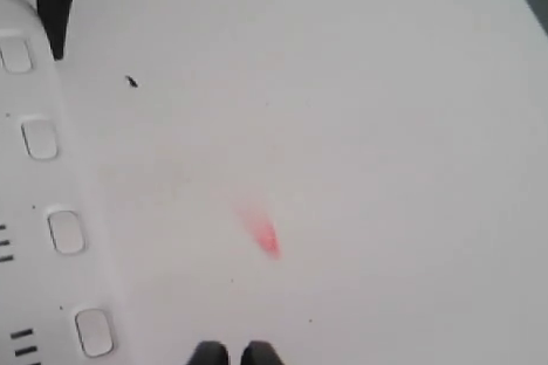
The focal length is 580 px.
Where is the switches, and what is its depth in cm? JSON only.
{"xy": [66, 229], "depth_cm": 23.0}
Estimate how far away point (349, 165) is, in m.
0.33
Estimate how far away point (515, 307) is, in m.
0.33
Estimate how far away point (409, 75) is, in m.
0.37
